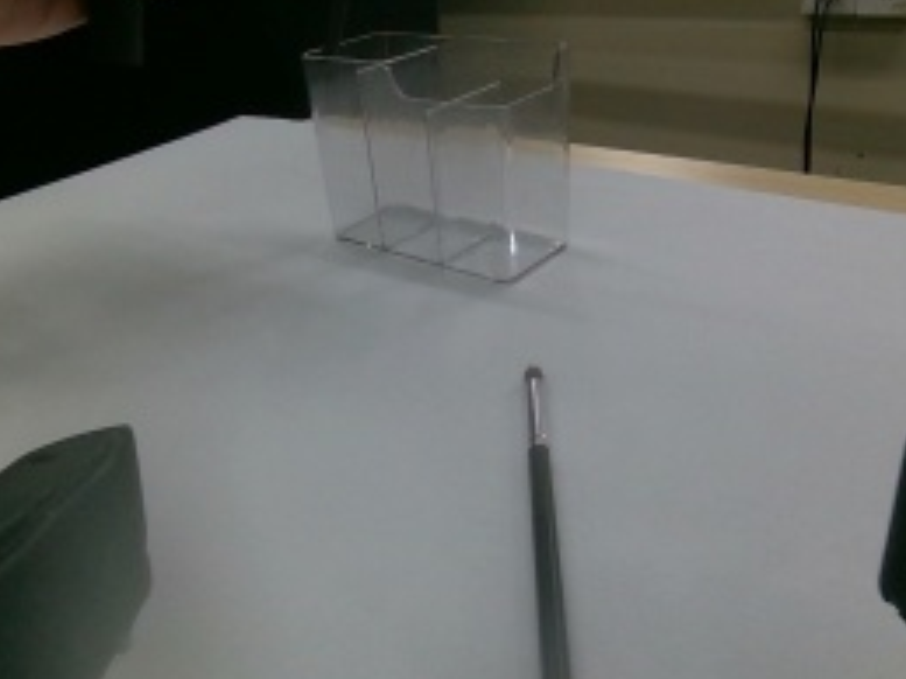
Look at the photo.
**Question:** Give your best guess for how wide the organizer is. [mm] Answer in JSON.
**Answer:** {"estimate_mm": 132}

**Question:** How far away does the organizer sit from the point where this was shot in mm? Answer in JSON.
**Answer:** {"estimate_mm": 349}

